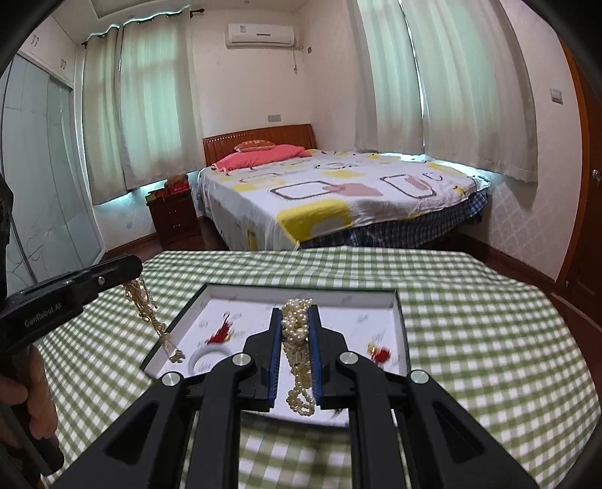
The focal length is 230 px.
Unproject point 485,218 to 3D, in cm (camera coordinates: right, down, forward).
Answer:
(131.9, -27.3, 115.0)

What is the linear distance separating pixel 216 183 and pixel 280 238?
3.380 ft

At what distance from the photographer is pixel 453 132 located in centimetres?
108.2

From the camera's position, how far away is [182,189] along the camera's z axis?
6.385 ft

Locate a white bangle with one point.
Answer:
[205, 361]

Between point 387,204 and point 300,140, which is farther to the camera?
point 300,140

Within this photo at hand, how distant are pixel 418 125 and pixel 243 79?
200.9cm

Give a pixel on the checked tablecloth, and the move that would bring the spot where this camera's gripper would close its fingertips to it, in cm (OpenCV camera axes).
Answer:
(470, 320), offset (27.9, 6.1, 14.7)

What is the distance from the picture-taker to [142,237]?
7.179ft

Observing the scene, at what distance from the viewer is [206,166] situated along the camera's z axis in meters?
2.20

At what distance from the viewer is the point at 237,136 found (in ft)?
7.43

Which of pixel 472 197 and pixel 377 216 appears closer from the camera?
pixel 377 216

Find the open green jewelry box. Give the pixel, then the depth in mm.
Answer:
(400, 320), 276 mm

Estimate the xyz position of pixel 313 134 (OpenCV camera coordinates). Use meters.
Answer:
(0.260, -1.592, 2.660)

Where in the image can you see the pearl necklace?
[298, 361]

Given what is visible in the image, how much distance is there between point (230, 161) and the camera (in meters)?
2.00

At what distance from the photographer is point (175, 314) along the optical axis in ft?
1.26

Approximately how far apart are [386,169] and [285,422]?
128.1 centimetres

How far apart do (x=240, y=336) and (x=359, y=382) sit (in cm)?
29.2

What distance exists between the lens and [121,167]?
1.71 meters

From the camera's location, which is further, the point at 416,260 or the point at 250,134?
the point at 250,134
